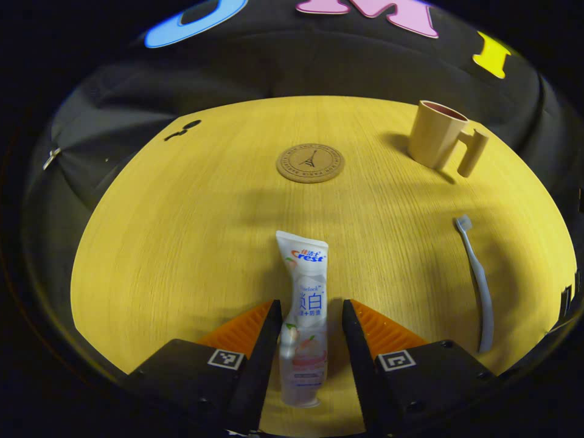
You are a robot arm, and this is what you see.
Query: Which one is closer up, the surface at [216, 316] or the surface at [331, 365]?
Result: The surface at [331, 365].
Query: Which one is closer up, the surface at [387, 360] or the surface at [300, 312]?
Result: The surface at [387, 360].
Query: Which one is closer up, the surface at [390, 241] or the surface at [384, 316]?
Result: The surface at [384, 316].
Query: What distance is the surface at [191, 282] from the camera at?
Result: 15.9 cm.
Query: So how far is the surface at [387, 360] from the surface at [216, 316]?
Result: 13.7 cm.
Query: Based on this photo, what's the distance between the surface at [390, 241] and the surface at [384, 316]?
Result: 8.6 cm.
